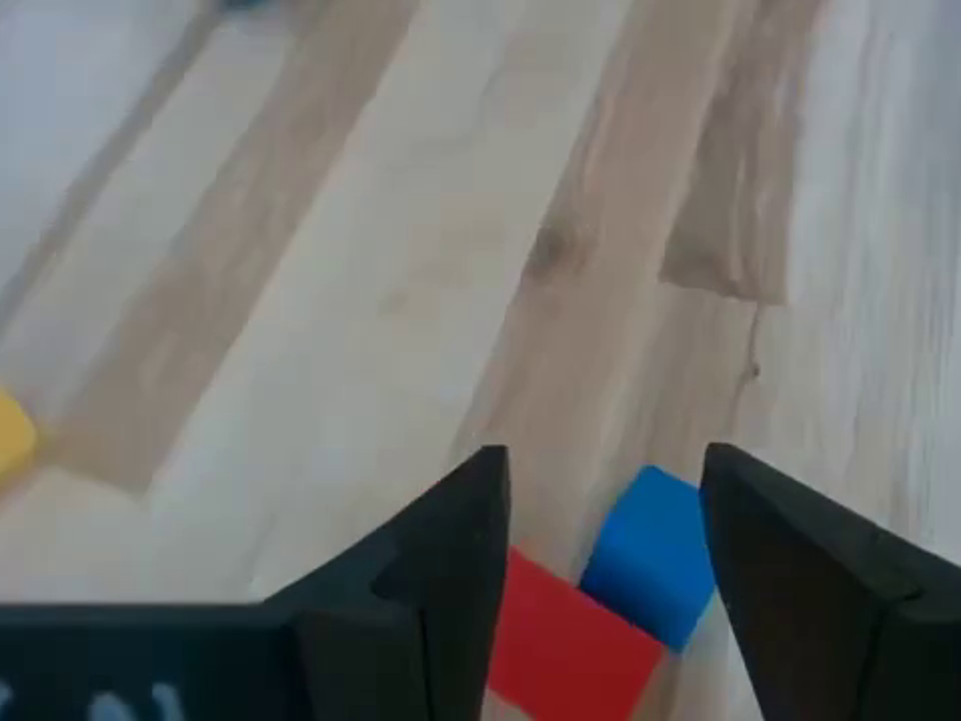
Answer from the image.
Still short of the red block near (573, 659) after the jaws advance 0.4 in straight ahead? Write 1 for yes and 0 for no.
1

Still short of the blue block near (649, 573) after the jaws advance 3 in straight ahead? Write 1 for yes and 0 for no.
0

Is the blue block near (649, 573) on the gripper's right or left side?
right

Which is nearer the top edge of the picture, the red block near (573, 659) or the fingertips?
the fingertips

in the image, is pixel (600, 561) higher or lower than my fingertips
lower

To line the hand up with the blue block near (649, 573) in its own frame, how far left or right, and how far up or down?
0.6 in right, then 1.9 in down

